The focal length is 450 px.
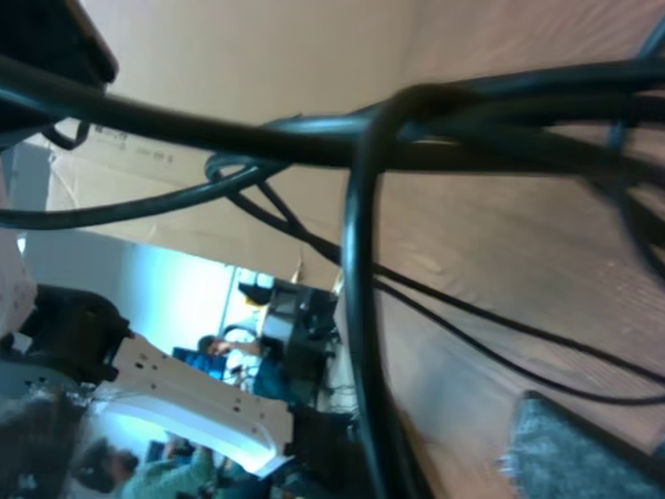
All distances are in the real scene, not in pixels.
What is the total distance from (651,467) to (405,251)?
63.5 centimetres

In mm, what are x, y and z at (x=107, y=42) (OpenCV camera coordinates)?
(-479, -441, 921)

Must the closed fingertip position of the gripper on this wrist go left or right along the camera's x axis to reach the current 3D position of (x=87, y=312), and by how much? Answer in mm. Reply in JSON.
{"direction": "left", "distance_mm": 222}

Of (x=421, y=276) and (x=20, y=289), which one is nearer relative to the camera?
(x=20, y=289)

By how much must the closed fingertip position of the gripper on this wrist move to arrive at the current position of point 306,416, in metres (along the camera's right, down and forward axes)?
(-0.024, 0.157, 0.420)

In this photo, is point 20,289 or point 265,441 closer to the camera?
point 20,289

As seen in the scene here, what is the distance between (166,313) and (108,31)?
327.6 cm

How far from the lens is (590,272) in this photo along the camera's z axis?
0.336 meters

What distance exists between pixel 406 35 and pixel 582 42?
62.8 centimetres

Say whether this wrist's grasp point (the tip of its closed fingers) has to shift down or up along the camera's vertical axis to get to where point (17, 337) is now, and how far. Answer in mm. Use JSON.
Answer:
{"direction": "down", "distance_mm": 41}

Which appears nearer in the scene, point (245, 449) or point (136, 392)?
point (136, 392)

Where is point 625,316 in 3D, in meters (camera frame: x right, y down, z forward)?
(0.188, 0.043, 0.300)

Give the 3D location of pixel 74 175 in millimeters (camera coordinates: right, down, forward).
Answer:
(-592, -170, 989)

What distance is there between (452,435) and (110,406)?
0.330 meters

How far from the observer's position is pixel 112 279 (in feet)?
12.303

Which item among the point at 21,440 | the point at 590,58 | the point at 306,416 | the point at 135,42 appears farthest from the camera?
the point at 135,42

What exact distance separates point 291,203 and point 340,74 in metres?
0.309

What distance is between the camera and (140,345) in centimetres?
42.5

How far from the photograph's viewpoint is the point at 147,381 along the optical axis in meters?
0.407

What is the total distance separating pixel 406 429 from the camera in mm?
561

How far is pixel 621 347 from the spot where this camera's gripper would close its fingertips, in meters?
0.279

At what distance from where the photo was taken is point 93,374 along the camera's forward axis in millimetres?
373

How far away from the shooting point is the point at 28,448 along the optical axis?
2.81 inches

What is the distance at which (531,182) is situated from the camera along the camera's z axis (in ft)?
1.409

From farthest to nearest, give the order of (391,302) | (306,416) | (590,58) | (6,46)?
(391,302) > (306,416) > (590,58) > (6,46)

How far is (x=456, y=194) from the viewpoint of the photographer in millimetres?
572

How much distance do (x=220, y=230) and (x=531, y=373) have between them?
0.839 metres
